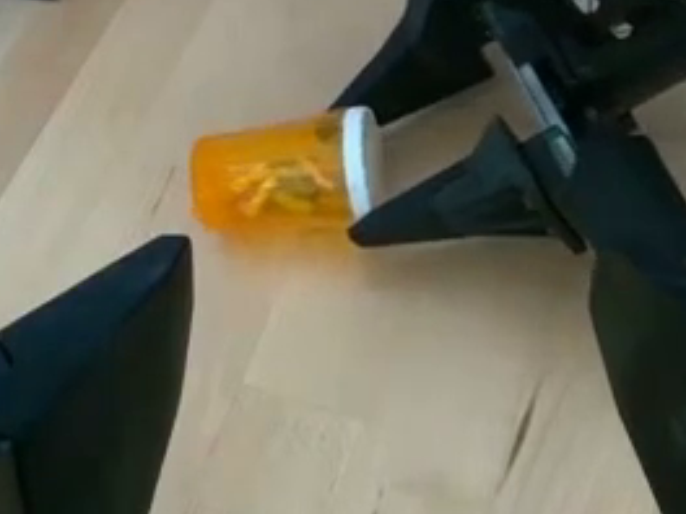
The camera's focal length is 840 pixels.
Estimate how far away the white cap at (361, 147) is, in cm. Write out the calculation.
True size: about 3.9 cm
Edges: (359, 107), (365, 213)
Size in pixels = sqrt((365 - 359)^2 + (213 - 107)^2) = 106 px
Distance = focal length * true size / size in pixels = 840 * 3.9 / 106 = 30.9 cm
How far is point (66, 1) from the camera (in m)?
0.44
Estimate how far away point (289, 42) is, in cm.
39.2
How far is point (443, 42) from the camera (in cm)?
32.0
